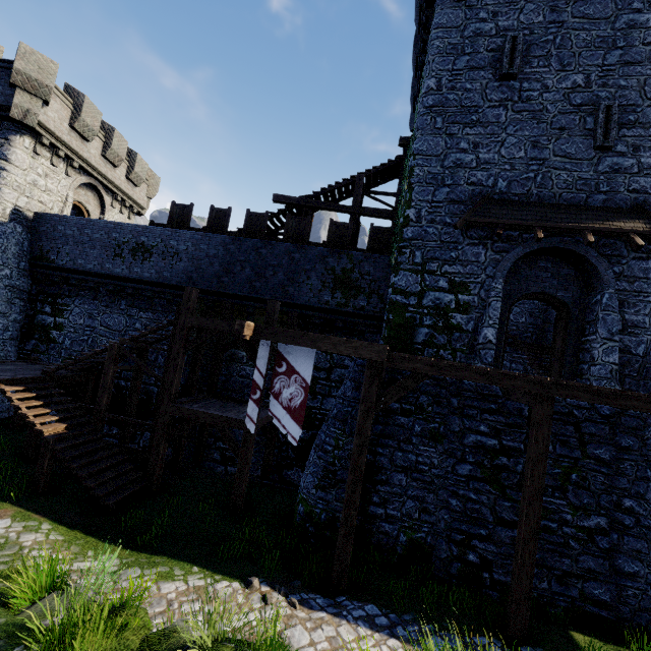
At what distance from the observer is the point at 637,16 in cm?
1059

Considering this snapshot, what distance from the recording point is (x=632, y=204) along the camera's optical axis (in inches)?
395

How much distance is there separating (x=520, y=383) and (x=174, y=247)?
14491 millimetres

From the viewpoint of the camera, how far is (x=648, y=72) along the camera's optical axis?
10.3 metres

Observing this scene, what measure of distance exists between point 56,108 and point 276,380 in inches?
715

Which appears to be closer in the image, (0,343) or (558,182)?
(558,182)

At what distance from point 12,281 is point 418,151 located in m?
18.5

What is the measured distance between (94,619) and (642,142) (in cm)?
1723

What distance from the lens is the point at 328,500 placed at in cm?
955

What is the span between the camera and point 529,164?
10.8 metres

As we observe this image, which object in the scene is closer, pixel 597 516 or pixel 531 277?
pixel 597 516

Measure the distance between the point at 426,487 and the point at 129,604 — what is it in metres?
7.55

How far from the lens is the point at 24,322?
53.1ft

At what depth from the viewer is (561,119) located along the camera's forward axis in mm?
10742

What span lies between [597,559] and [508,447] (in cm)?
328

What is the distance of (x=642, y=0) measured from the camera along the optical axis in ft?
34.8

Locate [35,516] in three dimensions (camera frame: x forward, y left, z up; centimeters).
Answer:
(861, 768, -504)

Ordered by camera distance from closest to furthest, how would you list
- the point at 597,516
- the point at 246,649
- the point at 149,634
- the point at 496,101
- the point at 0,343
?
the point at 246,649
the point at 149,634
the point at 597,516
the point at 496,101
the point at 0,343

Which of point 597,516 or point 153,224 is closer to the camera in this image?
point 597,516

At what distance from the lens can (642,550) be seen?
327 inches

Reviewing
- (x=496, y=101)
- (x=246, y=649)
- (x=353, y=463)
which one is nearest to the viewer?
(x=246, y=649)

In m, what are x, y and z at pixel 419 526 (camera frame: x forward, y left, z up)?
(9.34, -2.70, -5.77)

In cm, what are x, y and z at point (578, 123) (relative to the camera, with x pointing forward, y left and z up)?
(1062, -825, 659)
